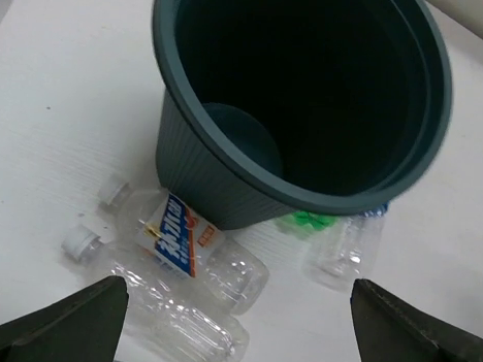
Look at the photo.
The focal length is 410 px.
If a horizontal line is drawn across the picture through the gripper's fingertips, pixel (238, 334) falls below it.
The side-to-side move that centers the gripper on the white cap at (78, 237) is 163 mm to the left.
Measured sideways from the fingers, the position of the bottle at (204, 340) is 42 mm to the left.
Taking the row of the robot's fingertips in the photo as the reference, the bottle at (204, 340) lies below it.
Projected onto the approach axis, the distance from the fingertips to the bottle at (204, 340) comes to 100 mm.
